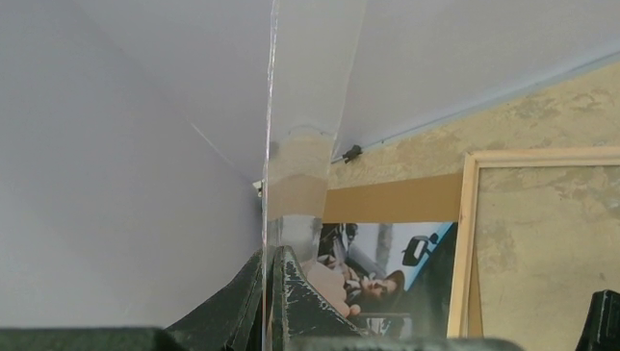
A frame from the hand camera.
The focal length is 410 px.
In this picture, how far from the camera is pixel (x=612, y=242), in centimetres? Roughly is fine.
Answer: approximately 55 cm
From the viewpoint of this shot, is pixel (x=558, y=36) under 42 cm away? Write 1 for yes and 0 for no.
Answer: 0
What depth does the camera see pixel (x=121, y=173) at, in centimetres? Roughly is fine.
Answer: approximately 56 cm
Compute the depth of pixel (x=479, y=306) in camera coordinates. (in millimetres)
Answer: approximately 572 mm
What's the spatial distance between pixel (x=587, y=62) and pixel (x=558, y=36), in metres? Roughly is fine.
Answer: approximately 0.08 m
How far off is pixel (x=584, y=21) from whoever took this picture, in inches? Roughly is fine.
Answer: approximately 26 in
